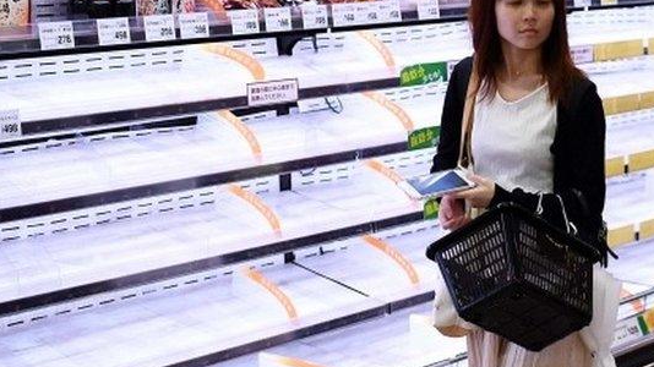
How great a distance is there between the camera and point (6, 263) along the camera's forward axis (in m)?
3.29

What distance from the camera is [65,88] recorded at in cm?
342

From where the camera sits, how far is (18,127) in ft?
10.2

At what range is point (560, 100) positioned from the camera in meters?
3.00

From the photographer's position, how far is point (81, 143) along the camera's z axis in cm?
361

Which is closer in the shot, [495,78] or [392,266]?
[495,78]

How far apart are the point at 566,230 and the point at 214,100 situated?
3.26 feet

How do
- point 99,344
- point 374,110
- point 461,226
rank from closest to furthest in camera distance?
point 461,226, point 99,344, point 374,110

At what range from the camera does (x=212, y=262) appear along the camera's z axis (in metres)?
3.52

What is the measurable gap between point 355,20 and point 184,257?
0.82 metres

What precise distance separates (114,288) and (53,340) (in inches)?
10.2

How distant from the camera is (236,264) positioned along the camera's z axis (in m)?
3.87

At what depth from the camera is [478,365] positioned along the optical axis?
333 centimetres

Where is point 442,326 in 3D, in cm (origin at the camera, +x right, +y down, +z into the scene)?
(27, 33, 317)

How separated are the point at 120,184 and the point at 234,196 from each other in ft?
1.56

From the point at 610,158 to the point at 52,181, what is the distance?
2.15m

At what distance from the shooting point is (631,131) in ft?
16.9

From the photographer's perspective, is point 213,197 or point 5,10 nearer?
point 5,10

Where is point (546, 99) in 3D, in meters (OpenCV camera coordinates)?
(0.49, -0.19, 3.03)

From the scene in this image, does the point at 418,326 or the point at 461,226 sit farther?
the point at 418,326

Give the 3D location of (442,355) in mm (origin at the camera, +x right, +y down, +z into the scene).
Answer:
(330, 491, 3912)

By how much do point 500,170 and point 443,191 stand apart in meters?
0.34

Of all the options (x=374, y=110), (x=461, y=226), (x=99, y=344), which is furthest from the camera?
(x=374, y=110)
